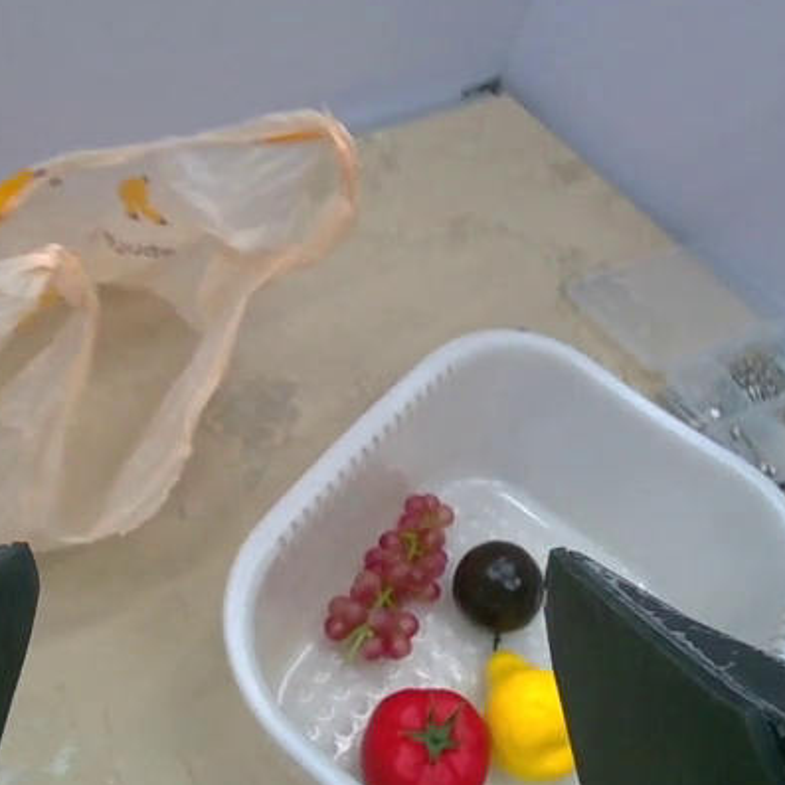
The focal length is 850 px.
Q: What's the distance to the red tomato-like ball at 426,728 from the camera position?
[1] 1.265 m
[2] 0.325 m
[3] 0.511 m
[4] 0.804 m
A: 3
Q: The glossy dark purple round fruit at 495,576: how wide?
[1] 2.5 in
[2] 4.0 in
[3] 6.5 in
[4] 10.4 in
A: 1
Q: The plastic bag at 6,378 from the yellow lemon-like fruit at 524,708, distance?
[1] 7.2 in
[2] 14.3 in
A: 2
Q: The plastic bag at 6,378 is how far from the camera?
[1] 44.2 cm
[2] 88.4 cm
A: 1
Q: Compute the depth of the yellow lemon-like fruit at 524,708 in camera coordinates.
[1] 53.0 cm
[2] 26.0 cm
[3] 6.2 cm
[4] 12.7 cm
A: 1
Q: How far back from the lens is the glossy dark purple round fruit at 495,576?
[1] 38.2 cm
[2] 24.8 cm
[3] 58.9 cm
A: 3
